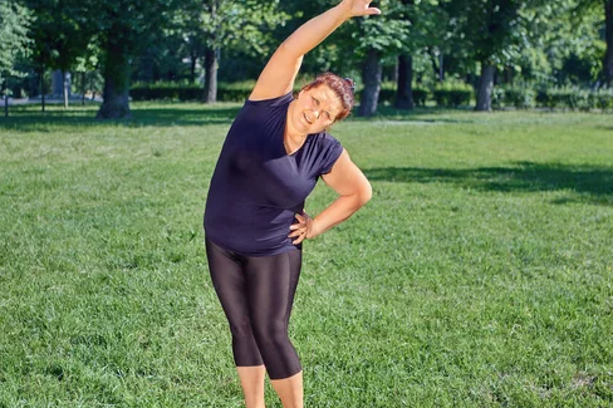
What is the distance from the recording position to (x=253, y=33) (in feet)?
158

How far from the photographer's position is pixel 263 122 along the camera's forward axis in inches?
137

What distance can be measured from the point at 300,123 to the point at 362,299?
3.33 m

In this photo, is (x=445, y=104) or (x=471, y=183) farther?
(x=445, y=104)

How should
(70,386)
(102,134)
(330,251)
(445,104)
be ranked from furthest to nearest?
(445,104) → (102,134) → (330,251) → (70,386)

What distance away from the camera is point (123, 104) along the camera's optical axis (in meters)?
32.1

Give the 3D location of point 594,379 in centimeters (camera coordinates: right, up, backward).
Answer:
(189, -115, -483)

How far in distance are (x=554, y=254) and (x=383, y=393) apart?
4464 mm

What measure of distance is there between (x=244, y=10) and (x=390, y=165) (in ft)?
97.5

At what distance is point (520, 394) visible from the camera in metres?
4.53

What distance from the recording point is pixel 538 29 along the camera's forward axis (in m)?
41.9

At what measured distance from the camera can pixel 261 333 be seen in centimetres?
370

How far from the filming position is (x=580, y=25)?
48403mm

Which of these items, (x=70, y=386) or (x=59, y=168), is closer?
(x=70, y=386)

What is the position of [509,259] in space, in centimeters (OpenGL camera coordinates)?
(222, -60, -810)

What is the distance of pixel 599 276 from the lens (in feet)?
24.2

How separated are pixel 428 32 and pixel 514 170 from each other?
19.4 metres

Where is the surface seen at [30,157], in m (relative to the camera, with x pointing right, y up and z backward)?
(-5.93, 1.00, -16.17)

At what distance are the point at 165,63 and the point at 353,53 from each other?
41.9 m

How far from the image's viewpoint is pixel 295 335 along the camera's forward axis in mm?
5554

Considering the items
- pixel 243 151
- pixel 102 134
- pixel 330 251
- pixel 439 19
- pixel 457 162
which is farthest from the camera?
pixel 439 19

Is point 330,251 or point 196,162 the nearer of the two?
point 330,251

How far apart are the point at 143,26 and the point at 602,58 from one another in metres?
43.6
